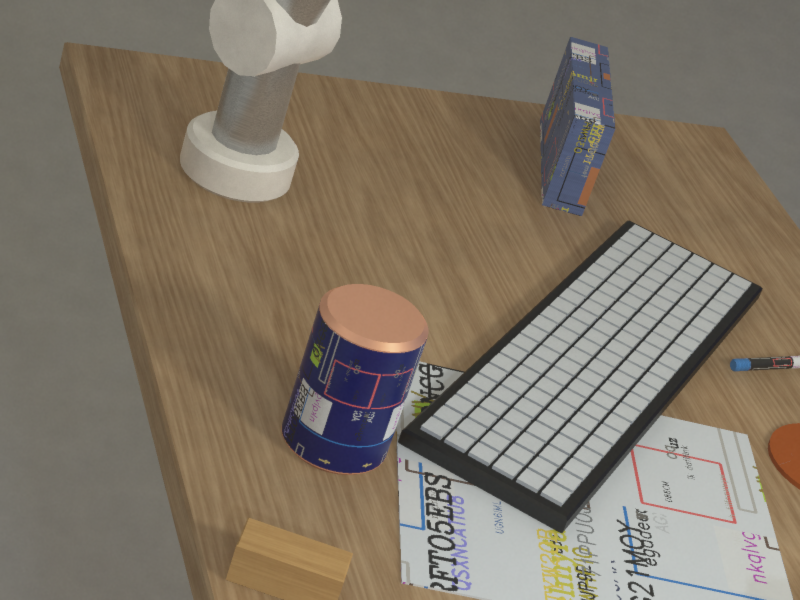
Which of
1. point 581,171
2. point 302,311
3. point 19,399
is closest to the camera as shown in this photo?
point 302,311

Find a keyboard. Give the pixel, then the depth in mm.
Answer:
(583, 375), 1509 mm

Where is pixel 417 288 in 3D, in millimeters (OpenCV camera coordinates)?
(14, -9, 1583)

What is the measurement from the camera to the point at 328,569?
122.4cm

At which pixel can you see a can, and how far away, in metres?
(354, 379), 1.310 metres

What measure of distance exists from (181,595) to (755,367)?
867 millimetres

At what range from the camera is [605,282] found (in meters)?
1.636

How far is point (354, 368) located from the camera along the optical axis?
4.282ft

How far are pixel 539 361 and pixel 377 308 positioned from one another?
21.7cm

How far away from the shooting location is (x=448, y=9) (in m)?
3.809

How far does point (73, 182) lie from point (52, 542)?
2.592 feet

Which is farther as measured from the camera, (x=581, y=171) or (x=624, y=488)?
(x=581, y=171)

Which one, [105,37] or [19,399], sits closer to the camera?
[19,399]

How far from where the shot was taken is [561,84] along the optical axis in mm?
1826

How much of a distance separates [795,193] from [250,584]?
2485mm

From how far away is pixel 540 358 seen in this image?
1.514m

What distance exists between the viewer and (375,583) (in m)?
1.272

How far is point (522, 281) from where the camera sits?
64.49 inches

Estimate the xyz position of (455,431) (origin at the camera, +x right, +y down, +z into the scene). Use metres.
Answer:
(0.038, 0.091, 1.402)
